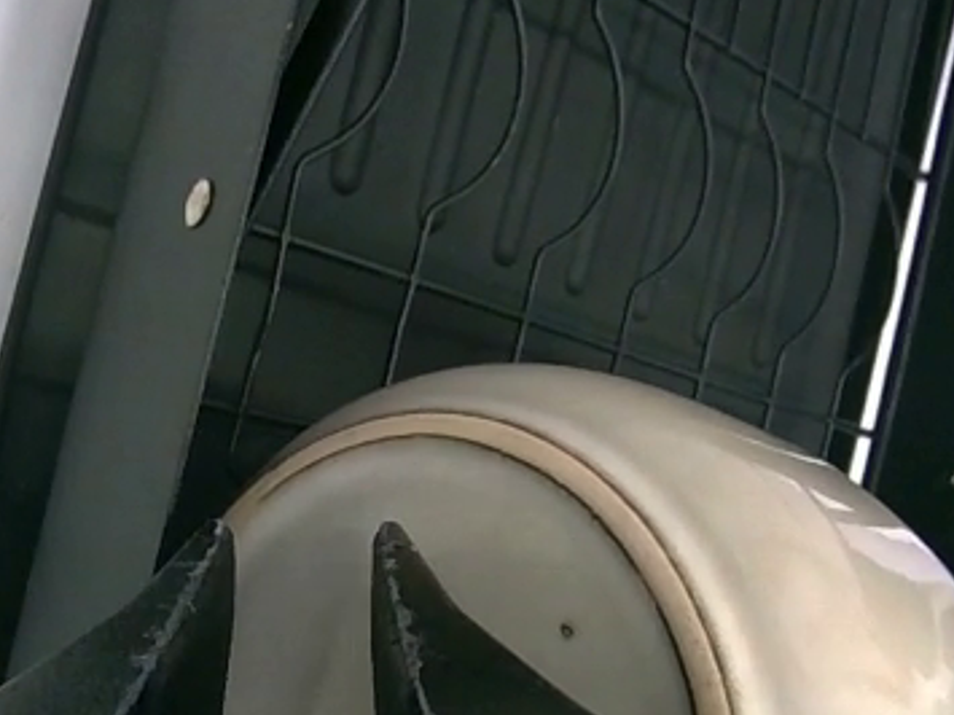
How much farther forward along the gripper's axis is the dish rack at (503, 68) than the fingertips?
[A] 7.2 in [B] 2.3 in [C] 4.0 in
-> [A]
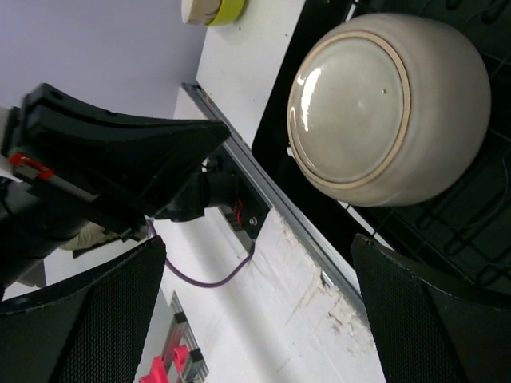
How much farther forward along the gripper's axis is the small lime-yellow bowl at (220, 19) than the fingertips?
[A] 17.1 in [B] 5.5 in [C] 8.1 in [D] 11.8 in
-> [A]
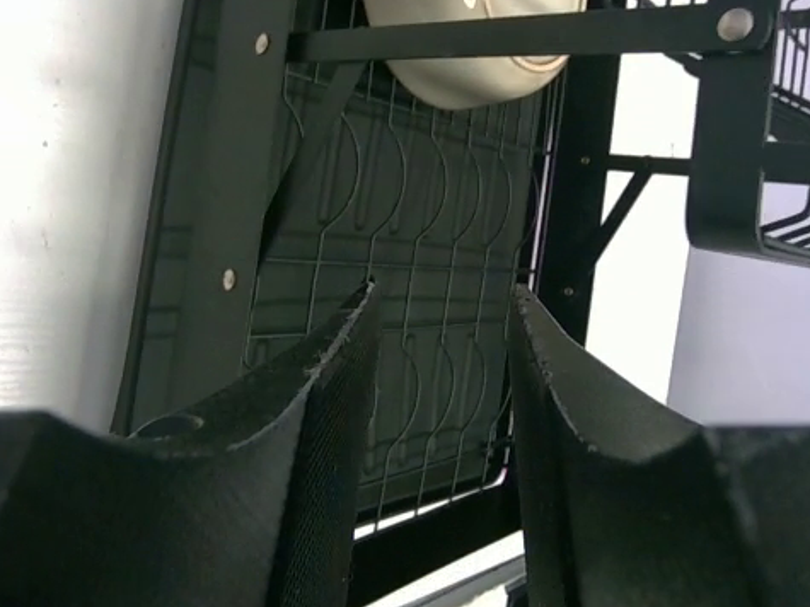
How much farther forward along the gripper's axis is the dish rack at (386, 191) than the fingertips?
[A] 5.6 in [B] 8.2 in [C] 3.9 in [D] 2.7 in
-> [B]
